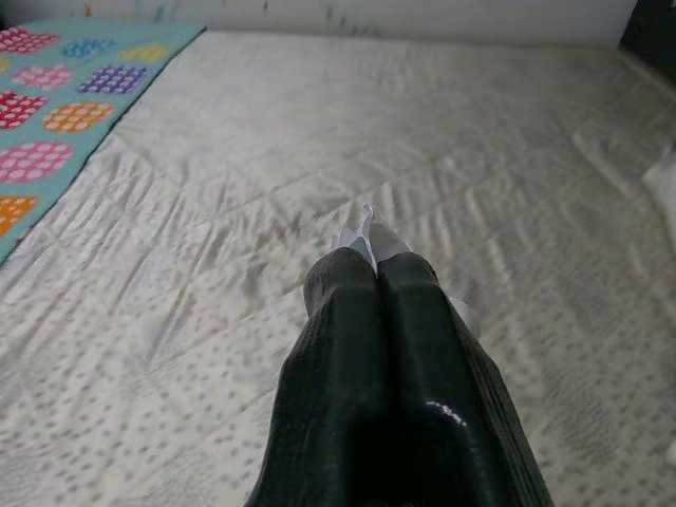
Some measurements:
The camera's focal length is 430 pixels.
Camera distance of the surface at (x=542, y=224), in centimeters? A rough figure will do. 65 cm
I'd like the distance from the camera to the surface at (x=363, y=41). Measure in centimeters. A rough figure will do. 119 cm
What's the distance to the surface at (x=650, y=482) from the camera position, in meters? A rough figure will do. 0.39 m
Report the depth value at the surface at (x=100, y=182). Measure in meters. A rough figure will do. 0.69 m
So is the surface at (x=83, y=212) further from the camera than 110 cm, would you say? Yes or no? no
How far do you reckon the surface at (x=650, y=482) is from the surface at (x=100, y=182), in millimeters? 798 mm
